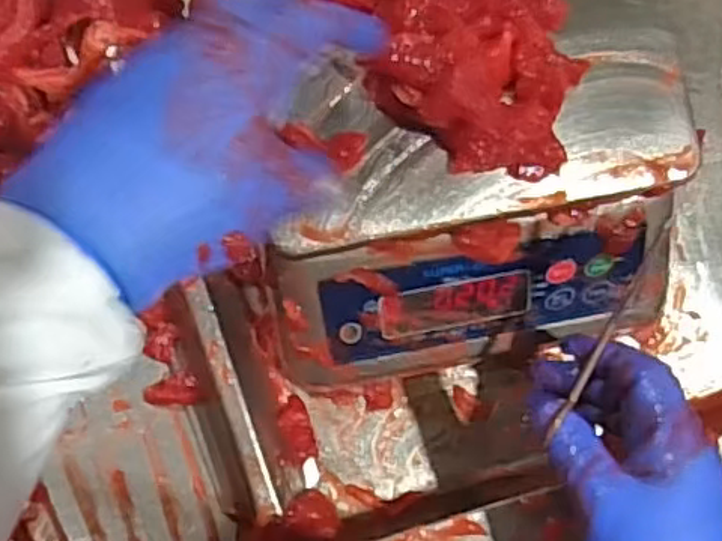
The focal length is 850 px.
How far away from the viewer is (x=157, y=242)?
290 mm

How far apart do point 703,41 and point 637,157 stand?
182 mm

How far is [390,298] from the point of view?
473 millimetres

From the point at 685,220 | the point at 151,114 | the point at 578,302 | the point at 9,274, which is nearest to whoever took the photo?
the point at 9,274

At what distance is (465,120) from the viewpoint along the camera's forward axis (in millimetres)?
405

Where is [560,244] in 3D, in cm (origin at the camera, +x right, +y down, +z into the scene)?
(10.9, -1.4, 47.0)

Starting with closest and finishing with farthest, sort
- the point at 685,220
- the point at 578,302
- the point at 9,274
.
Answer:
the point at 9,274
the point at 578,302
the point at 685,220

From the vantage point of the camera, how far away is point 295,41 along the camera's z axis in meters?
0.337

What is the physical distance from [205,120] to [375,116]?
141 mm

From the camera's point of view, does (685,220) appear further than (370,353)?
Yes

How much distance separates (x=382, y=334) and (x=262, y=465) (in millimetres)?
100

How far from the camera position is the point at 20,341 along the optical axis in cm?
26.2

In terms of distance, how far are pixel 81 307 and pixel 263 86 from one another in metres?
0.108

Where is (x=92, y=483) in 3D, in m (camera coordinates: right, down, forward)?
(-0.166, 0.131, 0.515)

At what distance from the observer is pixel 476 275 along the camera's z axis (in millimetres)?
474

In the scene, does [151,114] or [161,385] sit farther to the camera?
[161,385]

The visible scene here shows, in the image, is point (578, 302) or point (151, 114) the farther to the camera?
point (578, 302)

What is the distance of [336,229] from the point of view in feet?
1.393

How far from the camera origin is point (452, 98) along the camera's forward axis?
1.306 feet

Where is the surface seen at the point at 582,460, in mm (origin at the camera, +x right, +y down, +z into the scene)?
(109, 94, 417)

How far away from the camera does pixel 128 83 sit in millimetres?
310

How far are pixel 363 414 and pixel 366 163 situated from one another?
0.183 m

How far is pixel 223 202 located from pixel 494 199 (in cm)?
17.9
